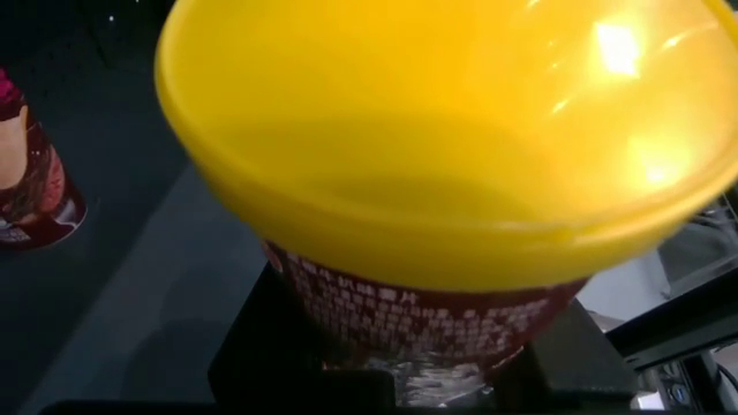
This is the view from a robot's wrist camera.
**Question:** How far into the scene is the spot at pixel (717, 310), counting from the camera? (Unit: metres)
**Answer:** Approx. 0.235 m.

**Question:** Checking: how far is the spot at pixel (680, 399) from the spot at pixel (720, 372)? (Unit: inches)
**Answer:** Approx. 2.2 in.

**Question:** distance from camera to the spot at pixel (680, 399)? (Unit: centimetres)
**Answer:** Approx. 41.7 cm.

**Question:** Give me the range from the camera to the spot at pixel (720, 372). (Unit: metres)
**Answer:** Approx. 0.422 m.

